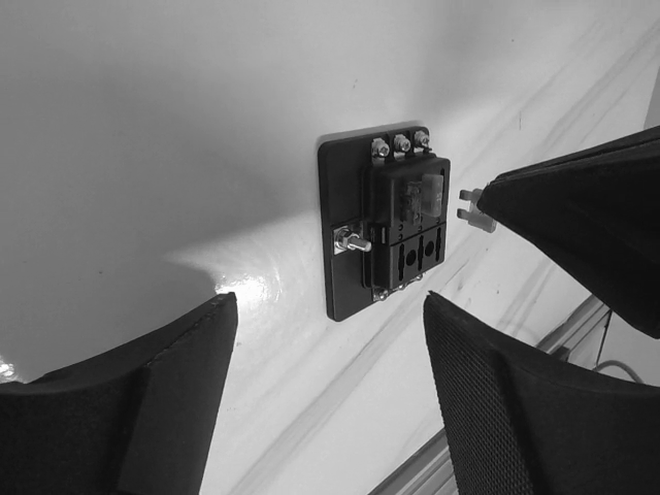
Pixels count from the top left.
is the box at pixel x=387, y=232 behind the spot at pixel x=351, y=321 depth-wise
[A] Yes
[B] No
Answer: B
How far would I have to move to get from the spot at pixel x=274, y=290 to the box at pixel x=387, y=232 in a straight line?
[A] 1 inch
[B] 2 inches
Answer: B
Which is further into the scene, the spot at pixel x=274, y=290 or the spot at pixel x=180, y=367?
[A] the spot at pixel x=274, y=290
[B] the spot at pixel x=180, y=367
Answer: A
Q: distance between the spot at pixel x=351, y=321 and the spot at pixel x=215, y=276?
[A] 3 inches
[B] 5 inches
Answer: A
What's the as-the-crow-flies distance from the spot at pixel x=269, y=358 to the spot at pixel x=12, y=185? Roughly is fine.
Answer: 4 inches.
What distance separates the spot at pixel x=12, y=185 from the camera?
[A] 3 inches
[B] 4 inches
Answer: B
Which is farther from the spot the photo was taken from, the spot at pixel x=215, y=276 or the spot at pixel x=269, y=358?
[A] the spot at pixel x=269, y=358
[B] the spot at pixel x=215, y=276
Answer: A
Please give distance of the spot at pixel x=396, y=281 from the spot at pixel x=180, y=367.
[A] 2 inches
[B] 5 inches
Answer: B
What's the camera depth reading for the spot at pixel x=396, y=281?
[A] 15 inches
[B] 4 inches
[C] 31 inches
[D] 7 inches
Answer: D
